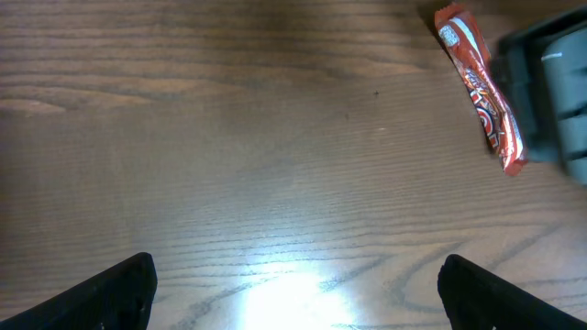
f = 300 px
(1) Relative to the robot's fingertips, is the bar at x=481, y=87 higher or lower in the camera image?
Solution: Higher.
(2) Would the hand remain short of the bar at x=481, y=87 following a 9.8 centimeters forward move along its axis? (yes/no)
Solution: Yes.
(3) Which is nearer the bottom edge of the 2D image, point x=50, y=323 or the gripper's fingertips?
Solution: Point x=50, y=323.
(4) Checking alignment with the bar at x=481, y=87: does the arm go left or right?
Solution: right
